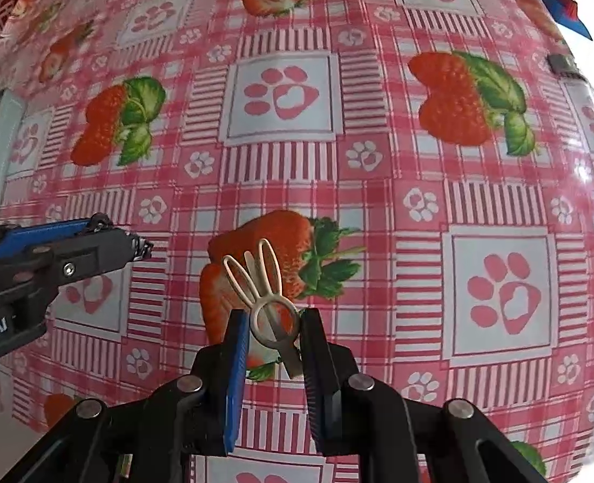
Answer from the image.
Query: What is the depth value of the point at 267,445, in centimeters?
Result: I'd say 15.0 centimeters.
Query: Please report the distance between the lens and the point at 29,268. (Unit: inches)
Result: About 3.2 inches from the camera.
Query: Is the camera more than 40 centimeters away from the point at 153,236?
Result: no
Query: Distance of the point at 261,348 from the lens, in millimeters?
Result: Around 162 millimeters.
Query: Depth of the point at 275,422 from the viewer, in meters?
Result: 0.153 meters or so.
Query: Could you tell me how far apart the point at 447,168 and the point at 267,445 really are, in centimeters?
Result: They're about 17.9 centimeters apart.
